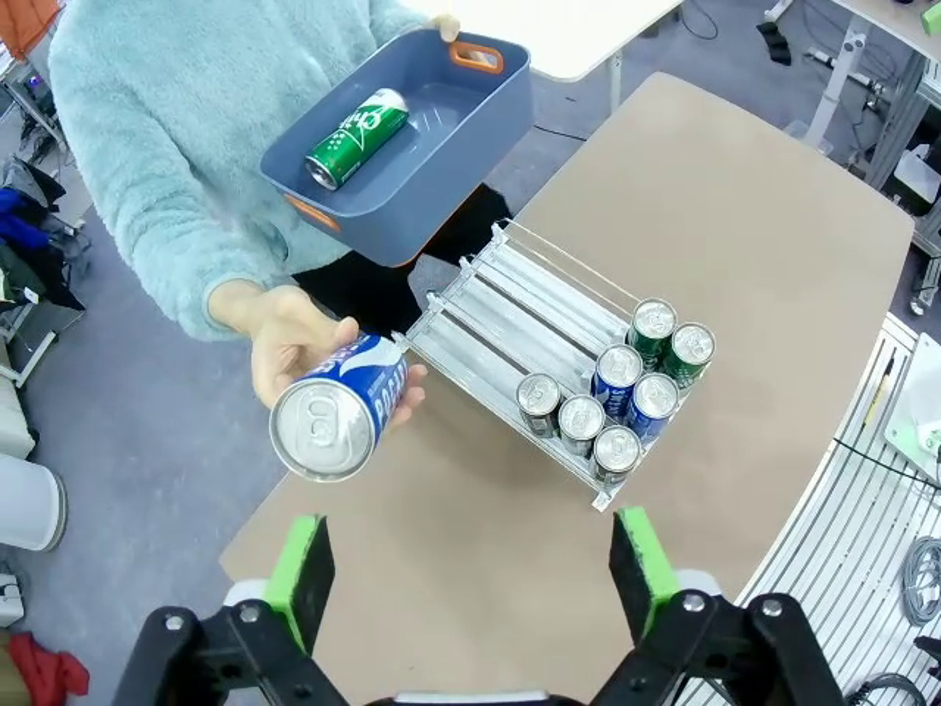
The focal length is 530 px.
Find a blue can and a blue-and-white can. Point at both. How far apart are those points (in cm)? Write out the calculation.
Blue can: at (655, 397), depth ≈ 55.0 cm
Blue-and-white can: at (619, 368), depth ≈ 56.8 cm
Offset in the image plane ≈ 4.8 cm
Depth offset = 56.8 − 55.0 = 1.8 cm
Total distance = √(offset in the image plane² + depth offset²) = √(4.8² + 1.8²) = 5.1 cm
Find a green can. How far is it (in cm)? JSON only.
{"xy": [334, 161], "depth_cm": 55.5}
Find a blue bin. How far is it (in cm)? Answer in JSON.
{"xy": [435, 168], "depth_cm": 50.4}
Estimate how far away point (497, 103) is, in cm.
52.8
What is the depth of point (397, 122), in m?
0.593
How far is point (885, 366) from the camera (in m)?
0.765
